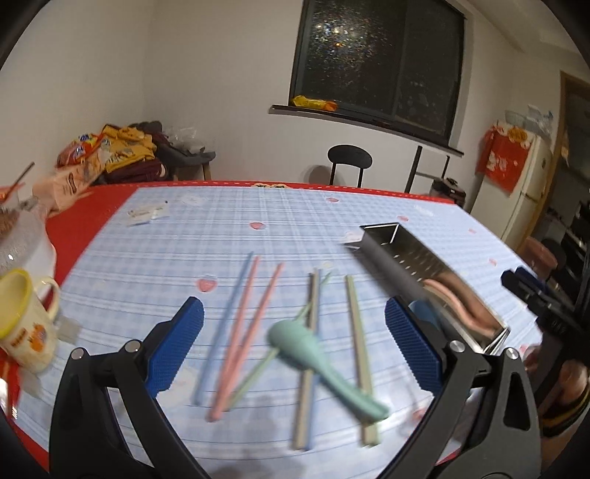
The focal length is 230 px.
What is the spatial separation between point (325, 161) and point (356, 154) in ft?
0.799

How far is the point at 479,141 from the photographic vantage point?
4.539 feet

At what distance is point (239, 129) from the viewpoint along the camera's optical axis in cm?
111.5

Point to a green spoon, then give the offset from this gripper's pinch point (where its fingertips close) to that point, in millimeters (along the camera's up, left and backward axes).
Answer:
[320,359], offset (-80, -24, -59)

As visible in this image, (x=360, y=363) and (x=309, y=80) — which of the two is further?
(x=309, y=80)

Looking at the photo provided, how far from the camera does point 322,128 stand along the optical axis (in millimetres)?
1200

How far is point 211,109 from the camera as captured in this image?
3.335 feet

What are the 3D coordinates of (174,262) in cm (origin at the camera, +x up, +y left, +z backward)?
(-3.6, 16.9, -28.7)

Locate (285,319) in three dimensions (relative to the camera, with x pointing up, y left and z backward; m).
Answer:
(-0.092, 0.011, -0.241)

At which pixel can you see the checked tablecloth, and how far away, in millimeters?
(207, 236), 351 millimeters

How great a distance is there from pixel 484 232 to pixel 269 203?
0.668 meters

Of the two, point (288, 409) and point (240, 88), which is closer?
point (288, 409)

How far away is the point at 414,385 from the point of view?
174mm

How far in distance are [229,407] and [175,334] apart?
0.122m

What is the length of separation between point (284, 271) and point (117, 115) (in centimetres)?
104.8

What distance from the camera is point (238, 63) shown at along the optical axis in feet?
2.984

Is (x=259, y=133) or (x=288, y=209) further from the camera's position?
(x=259, y=133)

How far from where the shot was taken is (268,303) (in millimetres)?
256

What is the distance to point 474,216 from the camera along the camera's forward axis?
5.164ft
